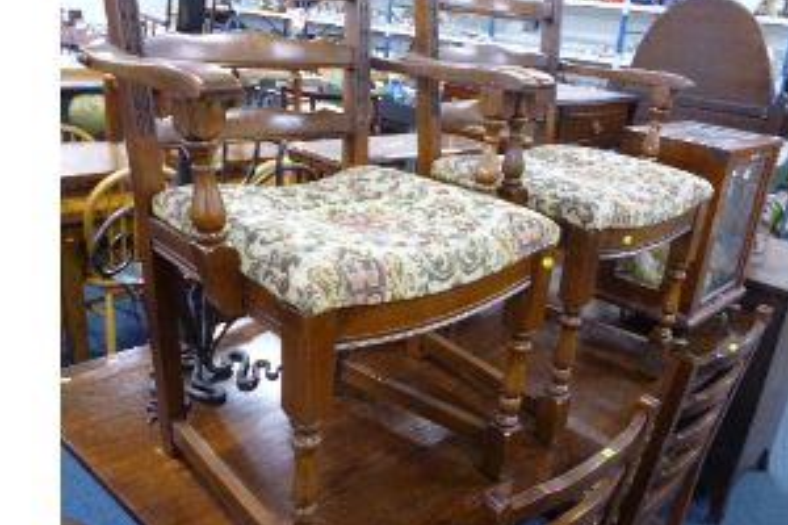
What is the distance between the wooden table top at x=355, y=484 and the upholstered chair seat cushion at x=363, y=234, measured point to point? Roughly is fine. Spell it out. Answer: Forty-four centimetres
what is distance of the turned chair leg at x=306, y=444 to the camera
Roughly is fine. Spell it out. Answer: One hundred ten centimetres
What's the physical length of the upholstered chair seat cushion at x=363, y=234? Roughly is fine. Spell it out. Answer: Fifty-six centimetres
